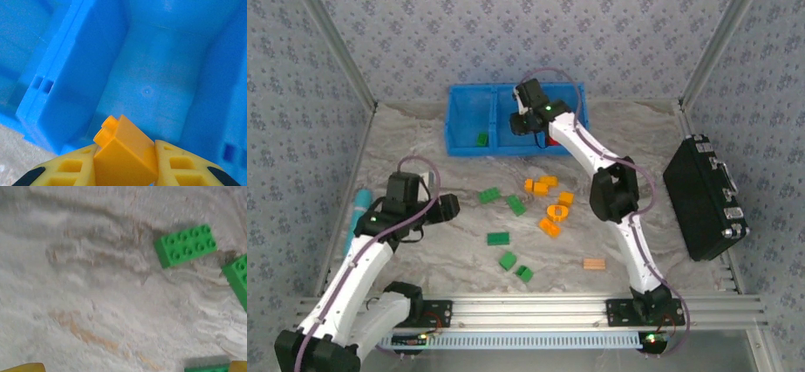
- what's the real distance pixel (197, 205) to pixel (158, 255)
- 0.088 m or so.
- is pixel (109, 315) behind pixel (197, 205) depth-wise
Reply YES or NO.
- NO
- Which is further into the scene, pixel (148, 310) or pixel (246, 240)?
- Pixel (246, 240) is further away.
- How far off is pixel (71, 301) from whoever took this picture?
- 0.227 m from the camera.
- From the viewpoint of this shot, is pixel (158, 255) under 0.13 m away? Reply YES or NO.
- NO
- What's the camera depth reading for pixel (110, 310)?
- Depth: 0.237 m.
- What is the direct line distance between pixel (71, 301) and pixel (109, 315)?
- My estimate is 0.039 m.
